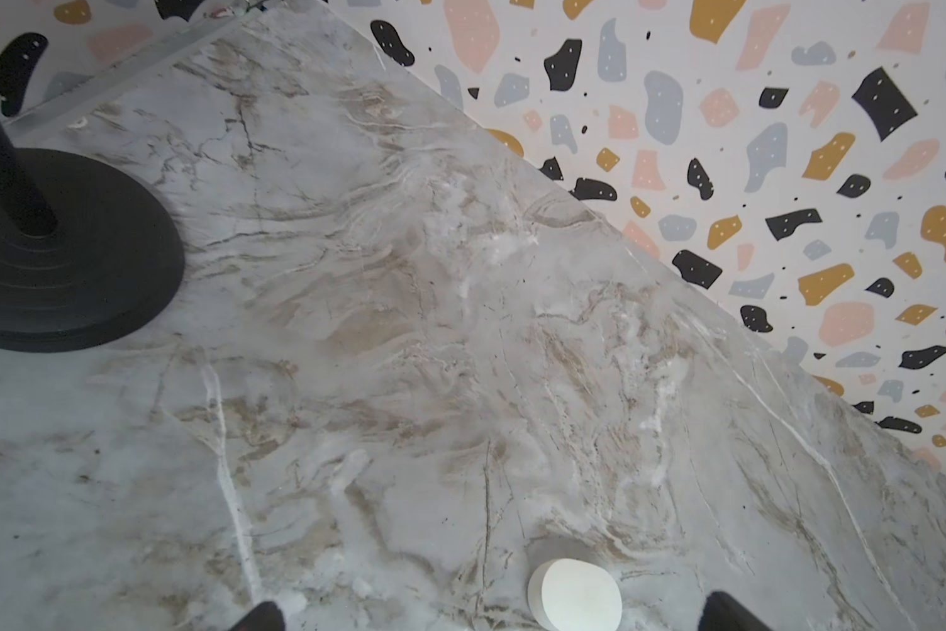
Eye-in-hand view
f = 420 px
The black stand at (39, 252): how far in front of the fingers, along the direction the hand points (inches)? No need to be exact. roughly 6 in
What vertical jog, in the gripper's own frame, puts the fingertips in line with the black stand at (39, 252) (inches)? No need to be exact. 2 in up
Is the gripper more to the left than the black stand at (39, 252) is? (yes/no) no
